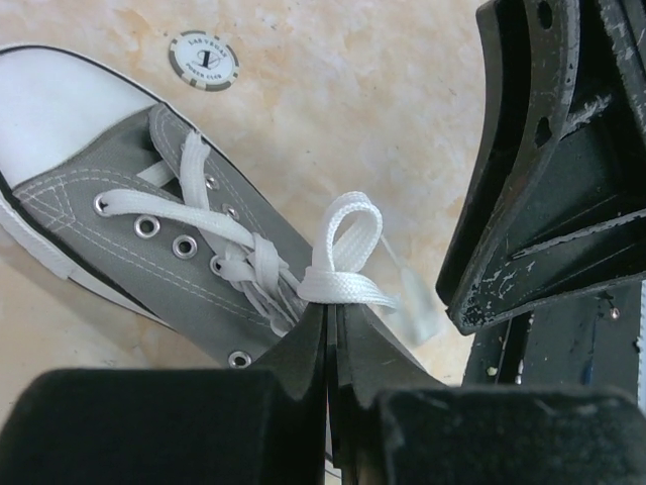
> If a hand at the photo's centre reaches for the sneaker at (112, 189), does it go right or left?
left
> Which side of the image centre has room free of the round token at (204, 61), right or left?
right
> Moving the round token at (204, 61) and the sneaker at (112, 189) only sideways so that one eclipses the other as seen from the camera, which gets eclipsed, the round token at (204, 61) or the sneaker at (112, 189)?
the round token
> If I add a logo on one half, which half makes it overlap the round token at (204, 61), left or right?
left
